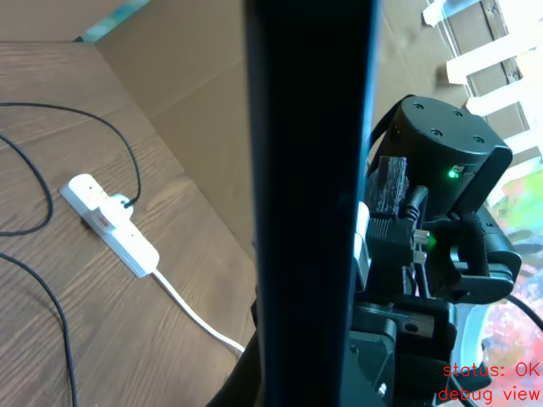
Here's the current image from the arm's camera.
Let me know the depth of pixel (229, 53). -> About 0.906 metres
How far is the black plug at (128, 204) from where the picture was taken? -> About 0.657 metres
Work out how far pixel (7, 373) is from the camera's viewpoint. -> About 0.442 metres
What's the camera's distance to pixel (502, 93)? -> About 0.866 metres
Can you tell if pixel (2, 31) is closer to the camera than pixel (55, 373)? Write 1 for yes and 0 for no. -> 0
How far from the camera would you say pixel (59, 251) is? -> About 0.572 metres
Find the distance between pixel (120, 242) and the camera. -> About 0.653 metres
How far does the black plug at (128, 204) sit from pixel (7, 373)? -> About 0.294 metres
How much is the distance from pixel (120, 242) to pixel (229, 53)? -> About 0.524 metres
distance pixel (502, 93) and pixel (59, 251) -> About 1.001 metres
